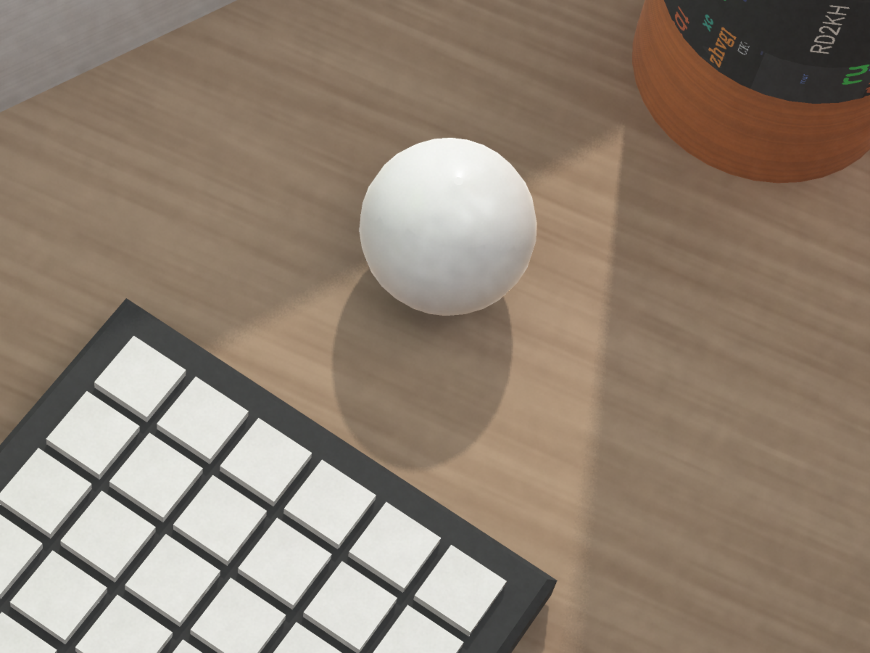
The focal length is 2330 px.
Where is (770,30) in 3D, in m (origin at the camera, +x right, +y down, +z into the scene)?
(0.084, -0.074, 0.583)

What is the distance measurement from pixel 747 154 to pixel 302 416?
5.74 inches

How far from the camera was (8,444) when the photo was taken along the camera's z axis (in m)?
0.56

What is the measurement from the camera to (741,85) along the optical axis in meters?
0.61

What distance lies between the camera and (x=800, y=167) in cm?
63.5

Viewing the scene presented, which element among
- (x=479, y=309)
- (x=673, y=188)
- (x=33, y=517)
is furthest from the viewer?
(x=673, y=188)

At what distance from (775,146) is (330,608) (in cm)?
17.9

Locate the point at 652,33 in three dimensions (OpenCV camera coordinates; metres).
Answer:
(0.059, -0.079, 0.630)

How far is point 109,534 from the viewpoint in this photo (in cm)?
55.4

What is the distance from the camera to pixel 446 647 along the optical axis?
550mm

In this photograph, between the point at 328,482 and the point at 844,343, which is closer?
the point at 328,482

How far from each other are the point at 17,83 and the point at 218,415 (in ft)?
0.37

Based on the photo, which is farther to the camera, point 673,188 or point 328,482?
point 673,188

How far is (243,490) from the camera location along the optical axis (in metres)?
0.57

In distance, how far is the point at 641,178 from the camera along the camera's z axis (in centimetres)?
63.7

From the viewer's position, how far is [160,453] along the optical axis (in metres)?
0.56

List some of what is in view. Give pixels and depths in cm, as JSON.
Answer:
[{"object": "ball", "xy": [448, 226], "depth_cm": 57.4}]

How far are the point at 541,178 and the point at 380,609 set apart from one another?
0.14m
